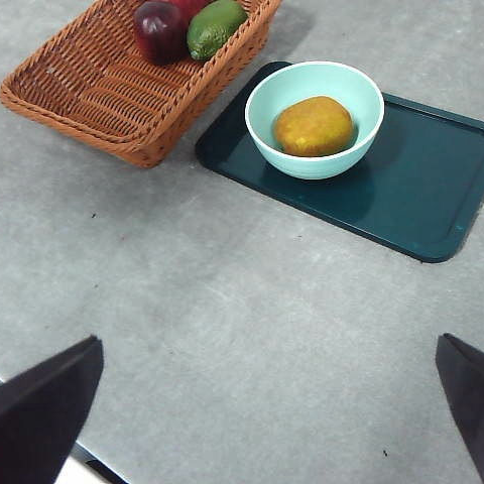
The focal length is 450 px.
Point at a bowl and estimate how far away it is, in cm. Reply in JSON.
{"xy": [268, 100], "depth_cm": 43.0}
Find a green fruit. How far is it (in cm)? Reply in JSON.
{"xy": [215, 28], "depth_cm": 47.2}
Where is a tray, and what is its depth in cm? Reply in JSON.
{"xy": [424, 192], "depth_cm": 40.3}
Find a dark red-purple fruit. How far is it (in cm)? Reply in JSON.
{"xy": [160, 28], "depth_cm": 47.6}
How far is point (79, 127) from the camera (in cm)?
40.3
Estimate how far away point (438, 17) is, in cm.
53.0
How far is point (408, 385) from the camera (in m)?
0.32
